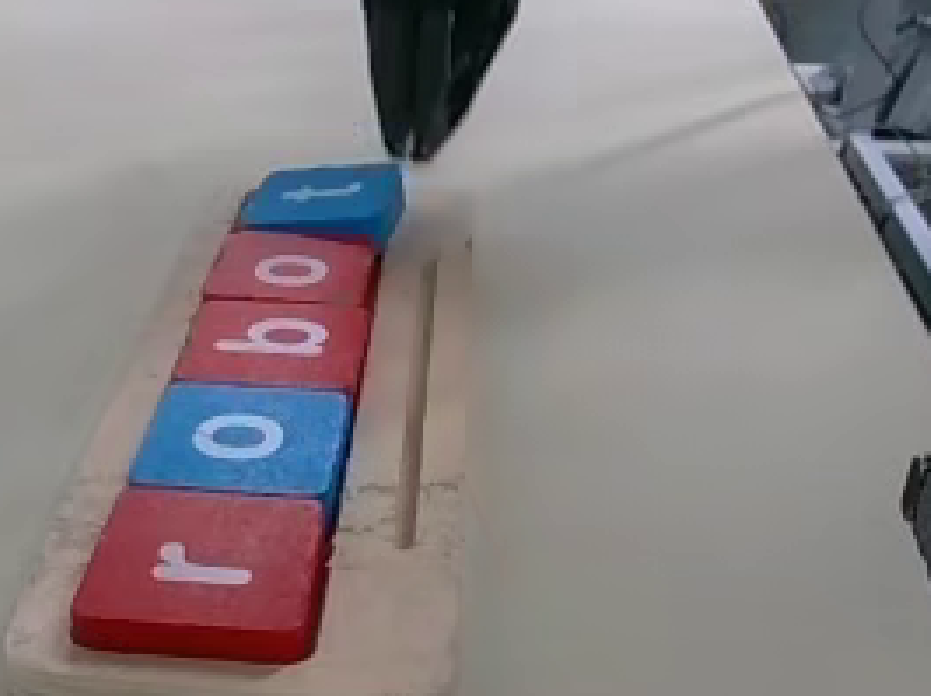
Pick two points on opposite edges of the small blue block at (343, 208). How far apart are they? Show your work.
Physical size ≈ 3.3 cm
Edges: (246, 208), (404, 208)
Size in pixels = 404 − 246 = 158 px
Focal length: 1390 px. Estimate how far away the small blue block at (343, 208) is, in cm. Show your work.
Depth = focal length × physical size ÷ size in pixels = 1390 × 3.3 ÷ 158 = 29.0 cm
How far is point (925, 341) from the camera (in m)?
0.27
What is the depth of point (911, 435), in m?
0.24
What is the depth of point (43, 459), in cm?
23.9
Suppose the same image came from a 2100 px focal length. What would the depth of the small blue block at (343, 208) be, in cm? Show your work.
Depth = focal length × physical size ÷ size in pixels = 2100 × 3.3 ÷ 158 = 43.9 cm
